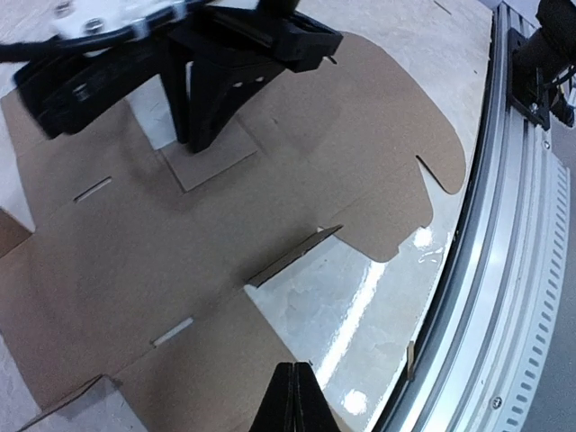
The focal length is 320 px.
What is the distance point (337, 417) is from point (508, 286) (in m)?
0.170

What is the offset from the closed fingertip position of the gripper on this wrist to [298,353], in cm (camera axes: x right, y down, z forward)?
(0.4, 3.1, 8.5)

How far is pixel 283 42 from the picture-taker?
11.7 centimetres

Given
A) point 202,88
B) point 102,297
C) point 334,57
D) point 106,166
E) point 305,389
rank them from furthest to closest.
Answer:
point 334,57
point 106,166
point 102,297
point 202,88
point 305,389

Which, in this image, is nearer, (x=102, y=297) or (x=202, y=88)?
(x=202, y=88)

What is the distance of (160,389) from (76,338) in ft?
0.205

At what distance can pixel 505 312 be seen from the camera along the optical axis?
0.676ft

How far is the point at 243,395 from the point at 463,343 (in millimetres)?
156

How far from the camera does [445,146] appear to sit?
9.68 inches

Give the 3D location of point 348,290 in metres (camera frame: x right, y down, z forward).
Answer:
(0.038, 0.046, 0.195)

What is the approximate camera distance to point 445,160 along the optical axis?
24.1cm

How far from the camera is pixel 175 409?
156 millimetres

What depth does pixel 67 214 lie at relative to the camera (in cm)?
17.9

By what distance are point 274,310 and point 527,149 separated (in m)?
0.304

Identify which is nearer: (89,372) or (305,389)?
(305,389)

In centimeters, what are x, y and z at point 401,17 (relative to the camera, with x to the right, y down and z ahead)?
(12.9, -22.7, 29.8)

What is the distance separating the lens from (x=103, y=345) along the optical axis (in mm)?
160

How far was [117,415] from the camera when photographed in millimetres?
148

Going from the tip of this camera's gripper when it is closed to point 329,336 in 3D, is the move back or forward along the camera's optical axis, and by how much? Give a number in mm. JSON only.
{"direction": "forward", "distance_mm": 90}

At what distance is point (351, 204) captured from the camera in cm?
21.3

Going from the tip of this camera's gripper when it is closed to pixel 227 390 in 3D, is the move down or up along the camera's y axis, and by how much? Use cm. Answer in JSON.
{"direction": "down", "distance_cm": 5.1}

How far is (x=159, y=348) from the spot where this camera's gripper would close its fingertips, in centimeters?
10.9

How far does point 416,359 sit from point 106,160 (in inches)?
9.93

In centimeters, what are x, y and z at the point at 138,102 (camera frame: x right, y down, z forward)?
(-11.5, -8.7, 21.2)

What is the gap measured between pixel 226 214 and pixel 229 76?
0.090m

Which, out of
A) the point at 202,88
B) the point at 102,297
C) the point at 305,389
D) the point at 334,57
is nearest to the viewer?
the point at 305,389
